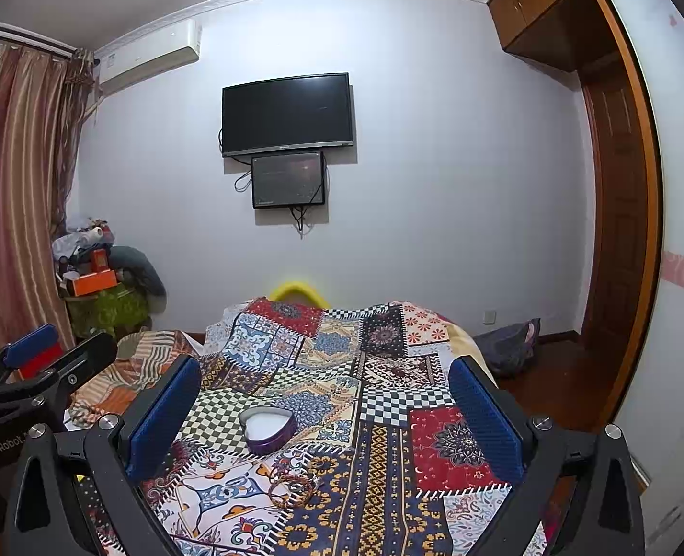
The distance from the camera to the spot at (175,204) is 1.6 m.
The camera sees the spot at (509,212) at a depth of 1.6 m.
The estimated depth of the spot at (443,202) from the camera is 1.6 m.
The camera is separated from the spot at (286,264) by 1.7 m.
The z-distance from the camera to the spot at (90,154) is 1.5 m.
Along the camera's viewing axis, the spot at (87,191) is 1.5 m out.
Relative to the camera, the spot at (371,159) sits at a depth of 1.5 m.
